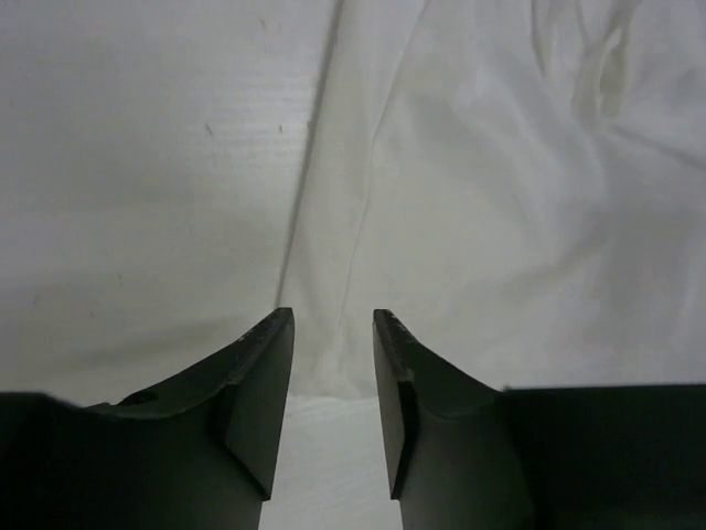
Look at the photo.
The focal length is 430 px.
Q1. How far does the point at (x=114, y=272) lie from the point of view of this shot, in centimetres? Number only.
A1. 17

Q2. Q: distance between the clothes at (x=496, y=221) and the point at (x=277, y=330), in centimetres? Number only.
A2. 16

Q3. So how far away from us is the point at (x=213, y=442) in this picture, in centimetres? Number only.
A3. 7

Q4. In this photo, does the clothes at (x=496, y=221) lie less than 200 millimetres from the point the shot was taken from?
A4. No.

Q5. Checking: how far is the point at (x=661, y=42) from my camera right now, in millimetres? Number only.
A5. 267

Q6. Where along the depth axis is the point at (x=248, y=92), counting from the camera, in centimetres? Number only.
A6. 18

